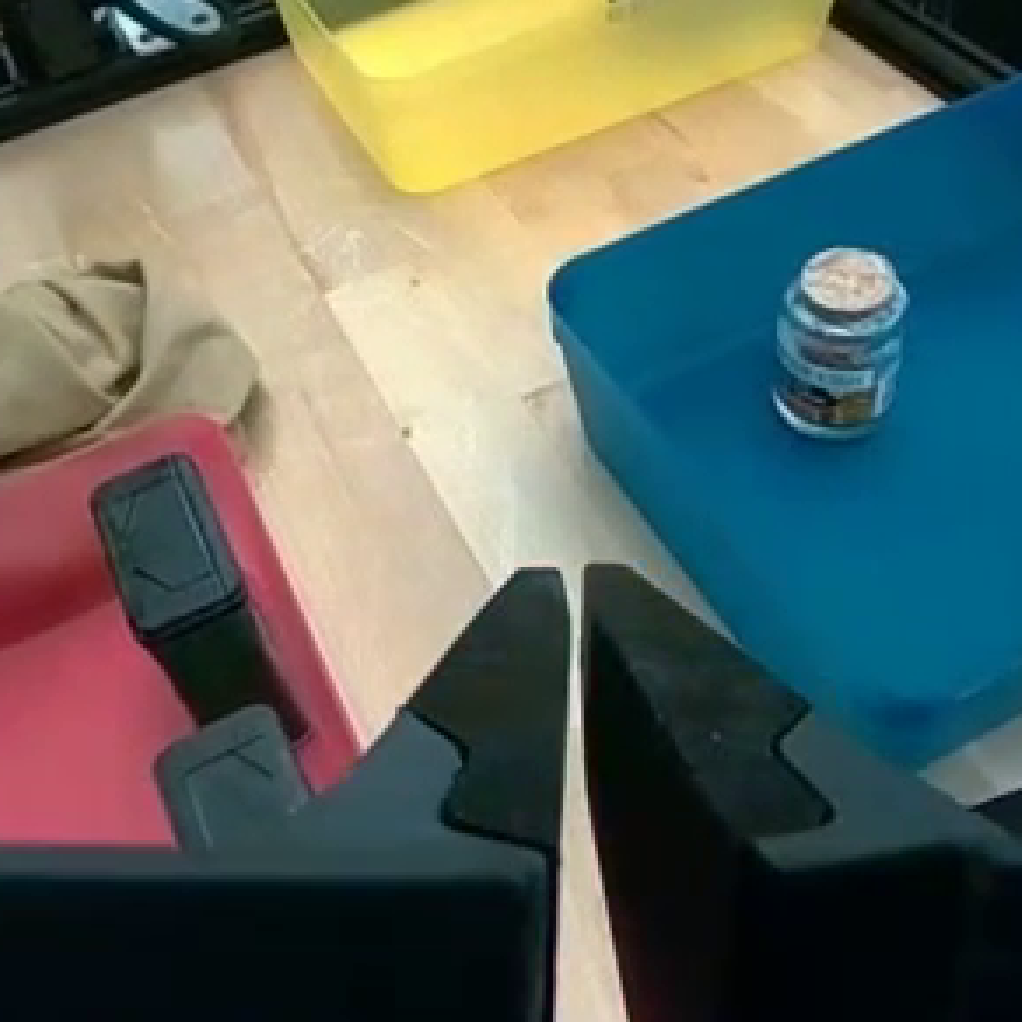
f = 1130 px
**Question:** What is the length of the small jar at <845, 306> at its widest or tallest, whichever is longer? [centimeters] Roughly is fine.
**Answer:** Roughly 6 cm at its longest.

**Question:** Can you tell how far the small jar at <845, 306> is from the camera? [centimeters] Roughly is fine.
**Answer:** Roughly 36 cm.

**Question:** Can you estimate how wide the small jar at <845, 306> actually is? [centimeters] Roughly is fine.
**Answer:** 4 cm

